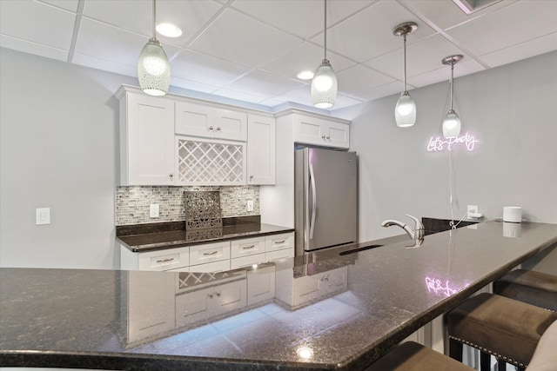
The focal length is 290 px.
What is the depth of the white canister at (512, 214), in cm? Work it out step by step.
Opposite edges: (502, 214), (522, 214)
Real span ≈ 16.0 cm
Apparent span = 522 - 502 = 20 px
Distance = focal length × real span / apparent span = 290 × 16.0 / 20 = 232.0 cm
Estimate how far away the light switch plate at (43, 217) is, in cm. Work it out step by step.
Opposite edges: (43, 207), (43, 225)
Real span ≈ 13.9 cm
Apparent span = 225 - 207 = 18 px
Distance = focal length × real span / apparent span = 290 × 13.9 / 18 = 223.9 cm
